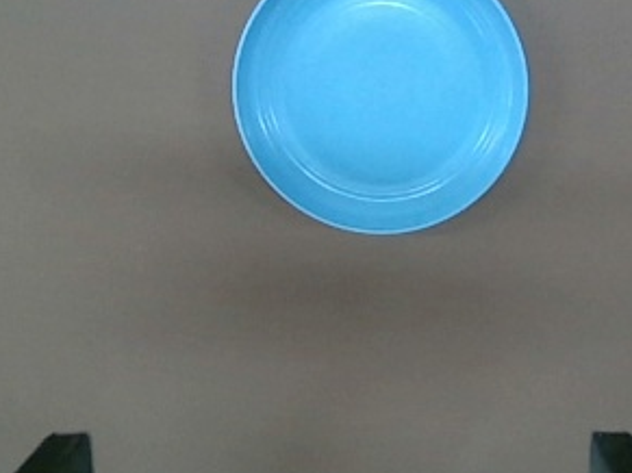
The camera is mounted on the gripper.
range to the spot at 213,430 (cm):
67.2
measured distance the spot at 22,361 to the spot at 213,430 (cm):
15.2
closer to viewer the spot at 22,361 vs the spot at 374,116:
spot at 374,116
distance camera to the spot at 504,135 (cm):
55.8
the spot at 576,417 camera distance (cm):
64.2
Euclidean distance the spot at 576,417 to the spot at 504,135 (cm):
23.3
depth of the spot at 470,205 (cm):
59.7
